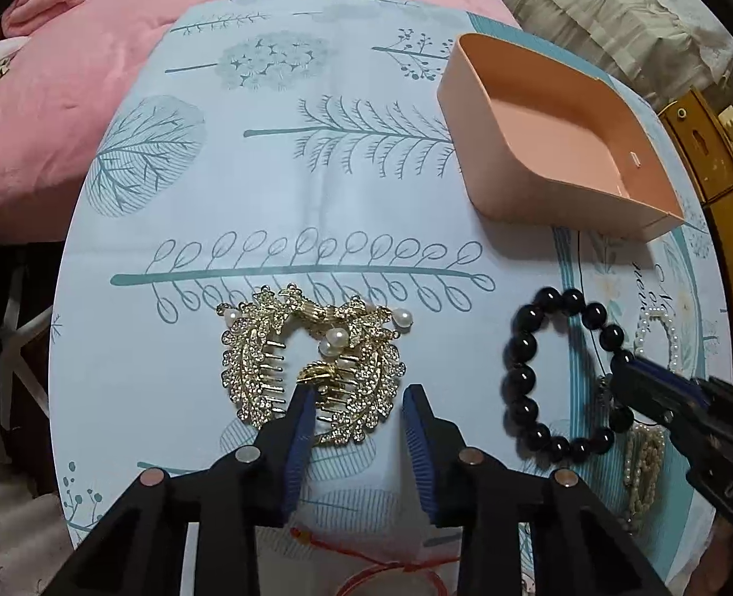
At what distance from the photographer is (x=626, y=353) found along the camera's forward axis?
0.125 metres

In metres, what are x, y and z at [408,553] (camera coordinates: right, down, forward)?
(0.021, 0.119, 0.116)

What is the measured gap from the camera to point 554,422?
143 millimetres

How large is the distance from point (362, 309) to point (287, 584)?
0.454ft

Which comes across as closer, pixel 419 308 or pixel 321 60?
pixel 419 308

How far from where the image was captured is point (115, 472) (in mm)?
104

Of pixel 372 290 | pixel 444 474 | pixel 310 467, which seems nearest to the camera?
pixel 444 474

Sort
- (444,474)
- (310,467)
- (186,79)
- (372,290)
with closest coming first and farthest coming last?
(444,474), (310,467), (372,290), (186,79)

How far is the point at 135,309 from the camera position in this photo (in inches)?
4.96

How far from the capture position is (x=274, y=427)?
9.1 centimetres

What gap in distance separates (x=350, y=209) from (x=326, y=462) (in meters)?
0.117

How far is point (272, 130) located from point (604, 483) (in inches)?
11.62

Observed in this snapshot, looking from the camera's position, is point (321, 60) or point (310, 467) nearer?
point (310, 467)

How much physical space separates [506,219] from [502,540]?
0.156 meters

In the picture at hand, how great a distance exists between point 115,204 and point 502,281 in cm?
21.7

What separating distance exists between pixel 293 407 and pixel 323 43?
0.248 meters

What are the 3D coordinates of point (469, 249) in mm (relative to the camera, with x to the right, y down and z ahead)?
(53, -25, 158)

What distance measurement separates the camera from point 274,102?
0.548 ft

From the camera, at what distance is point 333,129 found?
0.166m

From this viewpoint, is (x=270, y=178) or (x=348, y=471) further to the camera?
(x=270, y=178)

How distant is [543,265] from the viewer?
0.164 metres

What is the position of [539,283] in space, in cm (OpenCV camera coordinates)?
(9.6, -0.9, 16.1)

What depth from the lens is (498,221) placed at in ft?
0.543
